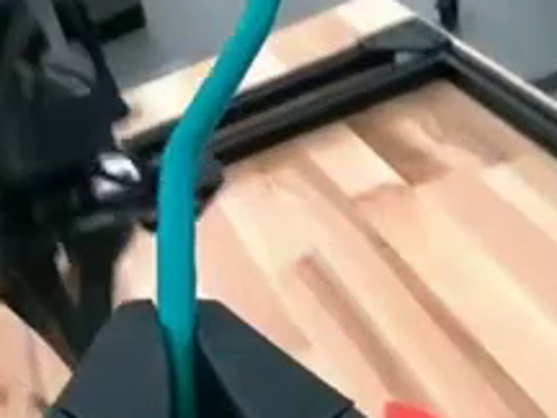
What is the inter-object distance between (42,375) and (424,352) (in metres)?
0.256

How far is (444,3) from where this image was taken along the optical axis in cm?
240.9

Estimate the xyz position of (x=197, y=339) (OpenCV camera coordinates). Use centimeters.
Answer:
(-0.9, 1.4, 9.2)

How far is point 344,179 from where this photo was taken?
69.1 cm

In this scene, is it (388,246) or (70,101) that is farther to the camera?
(388,246)

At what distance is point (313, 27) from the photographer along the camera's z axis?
0.874 meters

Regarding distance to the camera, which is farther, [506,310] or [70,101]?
[506,310]

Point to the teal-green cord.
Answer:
[223, 83]

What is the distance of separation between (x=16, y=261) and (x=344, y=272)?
0.294m

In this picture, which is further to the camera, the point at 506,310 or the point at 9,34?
the point at 506,310

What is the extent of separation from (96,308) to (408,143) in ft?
1.287

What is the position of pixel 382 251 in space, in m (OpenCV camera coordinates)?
(0.069, 0.030, 0.619)

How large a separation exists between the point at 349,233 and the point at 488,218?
0.094m

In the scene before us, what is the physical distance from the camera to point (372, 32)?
819mm

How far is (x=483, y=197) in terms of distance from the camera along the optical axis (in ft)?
2.124

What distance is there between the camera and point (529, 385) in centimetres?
51.6

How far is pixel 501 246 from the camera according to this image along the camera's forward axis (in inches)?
23.84

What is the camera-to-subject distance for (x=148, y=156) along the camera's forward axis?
748mm
